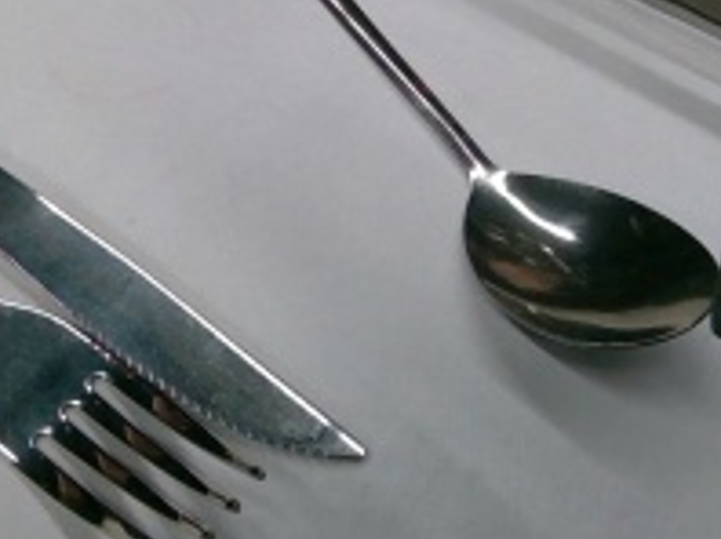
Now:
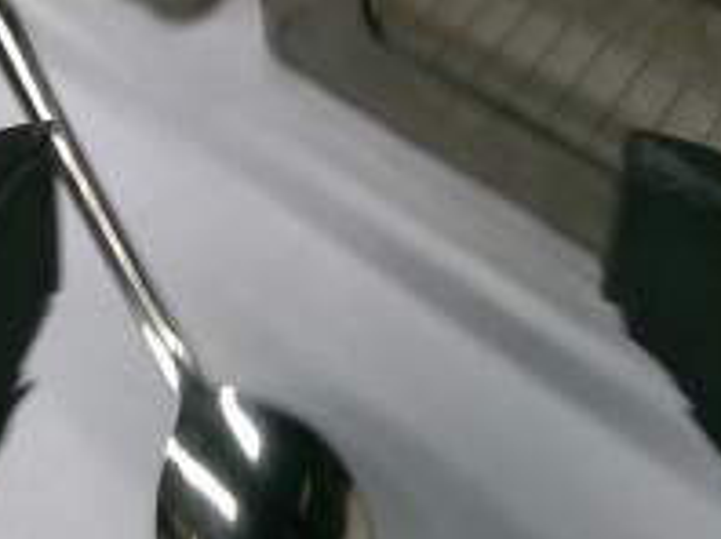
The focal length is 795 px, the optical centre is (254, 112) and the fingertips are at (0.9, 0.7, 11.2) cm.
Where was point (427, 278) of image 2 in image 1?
[692, 105]
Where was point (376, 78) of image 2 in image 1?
out of view
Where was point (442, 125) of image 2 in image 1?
out of view
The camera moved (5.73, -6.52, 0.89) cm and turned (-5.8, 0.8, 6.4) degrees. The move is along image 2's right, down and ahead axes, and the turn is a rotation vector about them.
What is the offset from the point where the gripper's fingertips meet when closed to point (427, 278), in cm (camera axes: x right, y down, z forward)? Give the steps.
In image 1: (692, 105)
Lens distortion: small
Without the rotation = (692, 105) rotated by (5.8, -0.8, -6.4) degrees = (674, -24)
Disparity in y = -24 − 278 = -302 px
Pixels from centre = -24 − 112 = -136 px
Depth = (focal length × move down − pixels from centre × move ahead) / disparity = (795 × (-6.52) − (-136) × 0.89) / (-302) = (-5183.4 − (-121.04)) / (-302) = -5062.36 / (-302) = 16.8 cm
Right of the camera = (x − centre x) × depth / focal length = (427 − 254) × 16.8 / 795 = 3.7 cm
Down from the camera = (y − centre y) × depth / focal length = (278 − 112) × 16.8 / 795 = 3.5 cm
Offset = (right, down, depth) − fingertips = (3.7, 3.5, 16.8) − (0.9, 0.7, 11.2) = (2.8, 2.8, 5.6) cm
Between the fingers? no
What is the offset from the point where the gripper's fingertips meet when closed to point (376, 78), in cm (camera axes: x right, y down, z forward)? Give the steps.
In image 1: out of view, so can't triangulate
Depth by eye ≈ 17.5 cm
Right of the camera = (x − centre x) × depth / focal length = (376 − 254) × 17.5 / 795 = 2.7 cm
Down from the camera = (y − centre y) × depth / focal length = (78 − 112) × 17.5 / 795 = -0.7 cm
Offset = (right, down, depth) − fingertips = (2.7, -0.7, 17.5) − (0.9, 0.7, 11.2) = (1.8, -1.4, 6.3) cm
Between the fingers? no
